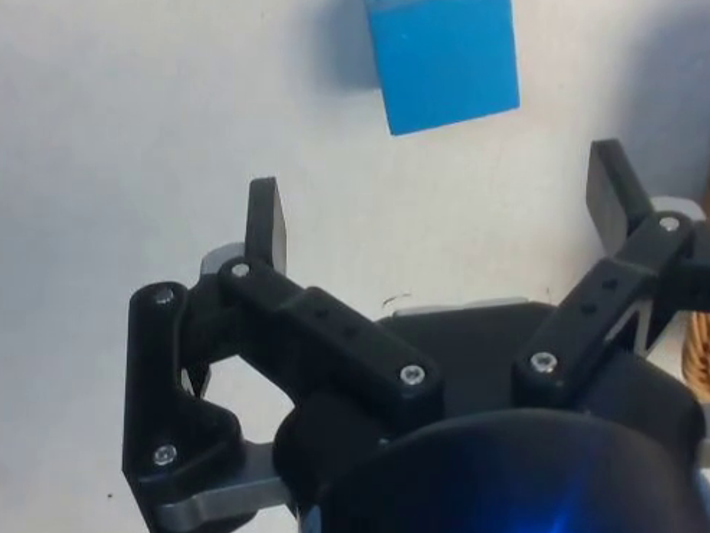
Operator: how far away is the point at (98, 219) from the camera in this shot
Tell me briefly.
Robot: From the viewpoint of this photo, the point at (98, 219) is 40.9 centimeters away.
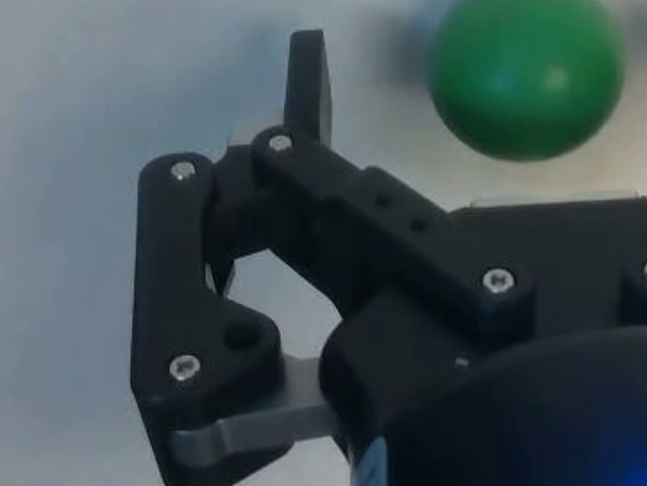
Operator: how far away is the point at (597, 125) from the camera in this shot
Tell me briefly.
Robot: From the viewpoint of this photo, the point at (597, 125) is 23.8 centimeters away.
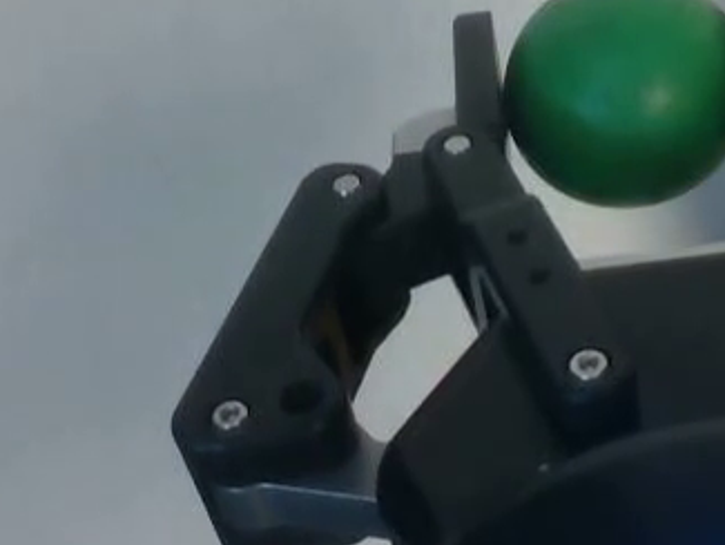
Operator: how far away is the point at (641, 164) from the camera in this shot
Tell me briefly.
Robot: From the viewpoint of this photo, the point at (641, 164) is 19.8 centimeters away.
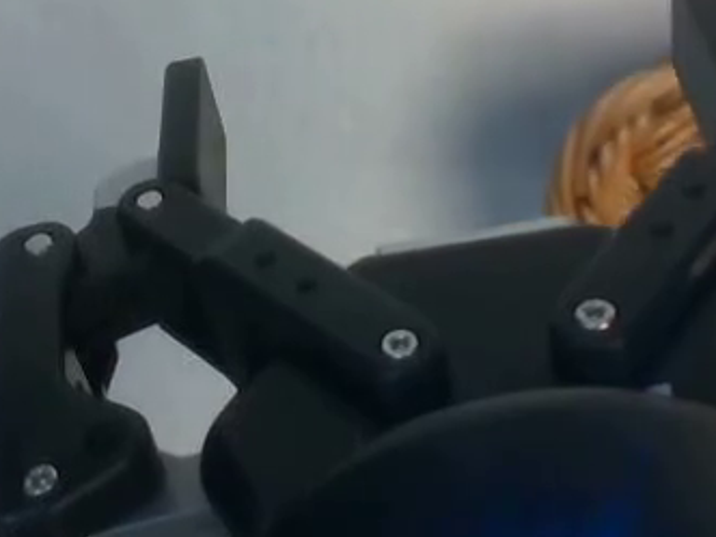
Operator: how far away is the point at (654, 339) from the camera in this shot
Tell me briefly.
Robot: From the viewpoint of this photo, the point at (654, 339) is 13.7 centimeters away.
